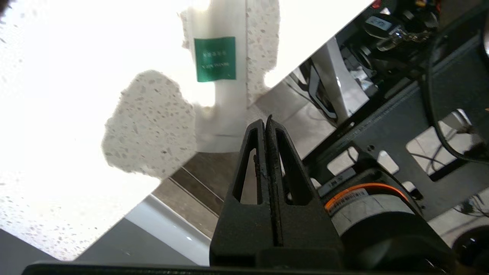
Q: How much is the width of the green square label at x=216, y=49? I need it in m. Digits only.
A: 0.026
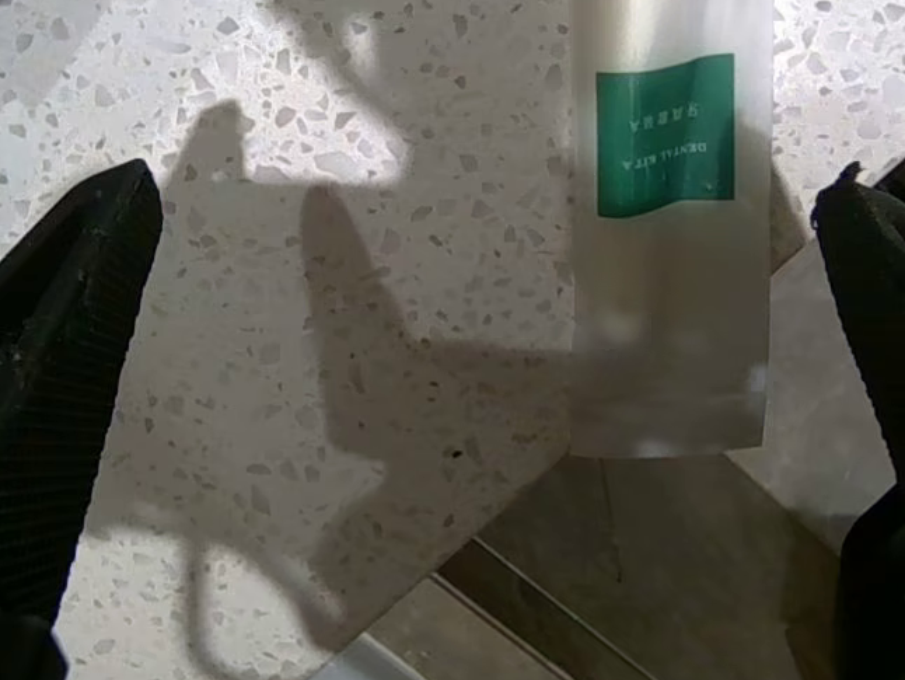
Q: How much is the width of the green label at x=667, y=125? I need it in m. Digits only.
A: 0.027
